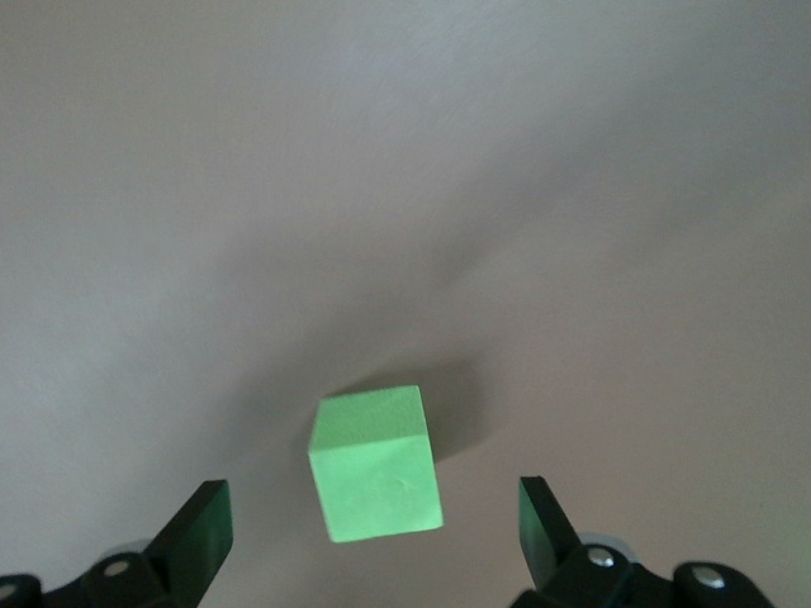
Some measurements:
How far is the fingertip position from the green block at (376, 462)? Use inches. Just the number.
2.4
